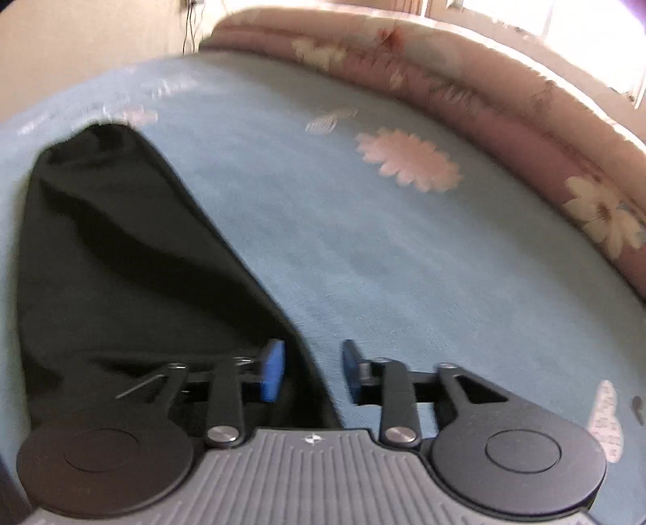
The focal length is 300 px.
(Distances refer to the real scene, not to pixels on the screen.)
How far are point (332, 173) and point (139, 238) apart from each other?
20.4 centimetres

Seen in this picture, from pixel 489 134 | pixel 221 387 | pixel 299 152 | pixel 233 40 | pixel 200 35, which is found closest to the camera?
pixel 221 387

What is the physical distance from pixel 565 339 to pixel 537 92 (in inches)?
14.71

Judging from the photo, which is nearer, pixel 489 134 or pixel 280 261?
pixel 280 261

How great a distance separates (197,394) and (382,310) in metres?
0.151

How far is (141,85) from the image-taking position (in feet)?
1.648

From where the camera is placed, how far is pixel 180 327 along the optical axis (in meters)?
0.157

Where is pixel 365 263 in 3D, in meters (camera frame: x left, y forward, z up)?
(-0.037, 0.233, 0.012)

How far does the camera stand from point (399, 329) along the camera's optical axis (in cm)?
19.9

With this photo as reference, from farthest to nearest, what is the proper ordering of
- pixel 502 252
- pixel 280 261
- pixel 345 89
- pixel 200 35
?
pixel 200 35 → pixel 345 89 → pixel 502 252 → pixel 280 261

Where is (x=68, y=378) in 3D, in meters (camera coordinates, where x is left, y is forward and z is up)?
(0.140, 0.119, -0.056)

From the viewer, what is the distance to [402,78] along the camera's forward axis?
477 mm

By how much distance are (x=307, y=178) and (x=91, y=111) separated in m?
0.528

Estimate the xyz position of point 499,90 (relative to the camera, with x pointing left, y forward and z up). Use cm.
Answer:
(-29.3, 35.1, 30.5)

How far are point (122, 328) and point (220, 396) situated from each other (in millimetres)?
119

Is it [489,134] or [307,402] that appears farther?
[489,134]

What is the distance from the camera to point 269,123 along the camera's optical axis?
0.373 meters

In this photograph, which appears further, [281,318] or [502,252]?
[502,252]

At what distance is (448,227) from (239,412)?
0.269 meters

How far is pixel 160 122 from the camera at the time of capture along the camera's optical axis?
1.200ft

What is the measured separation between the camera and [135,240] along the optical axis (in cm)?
18.0

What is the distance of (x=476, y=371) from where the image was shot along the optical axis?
18.2 cm

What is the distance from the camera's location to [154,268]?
173 millimetres
